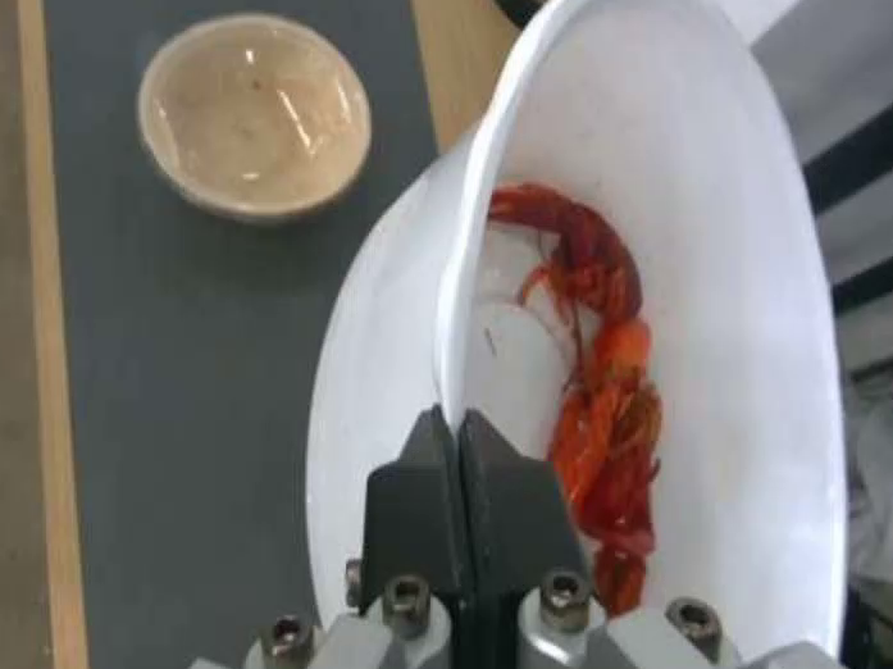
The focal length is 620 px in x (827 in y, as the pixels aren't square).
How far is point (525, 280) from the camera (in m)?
0.246
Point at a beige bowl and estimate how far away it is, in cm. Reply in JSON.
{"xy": [253, 105], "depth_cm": 60.3}
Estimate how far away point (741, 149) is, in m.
0.231
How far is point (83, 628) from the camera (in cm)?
48.2
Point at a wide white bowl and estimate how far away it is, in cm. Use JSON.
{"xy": [734, 289], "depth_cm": 25.3}
